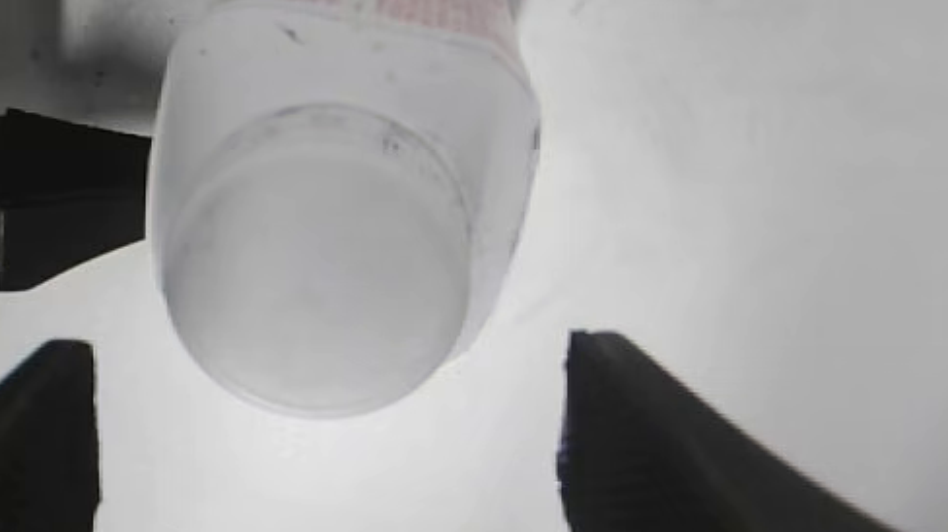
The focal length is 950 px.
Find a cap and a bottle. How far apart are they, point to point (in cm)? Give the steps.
Cap: pixel (311, 261), depth ≈ 11.6 cm
Bottle: pixel (494, 127), depth ≈ 13.4 cm
Gap across the image ≈ 3.1 cm
Depth gap = 13.4 − 11.6 = 1.8 cm
Distance = √(gap across the image² + depth gap²) = √(3.1² + 1.8²) = 3.6 cm
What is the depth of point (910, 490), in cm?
26.1
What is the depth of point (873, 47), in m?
0.215
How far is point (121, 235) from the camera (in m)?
0.200
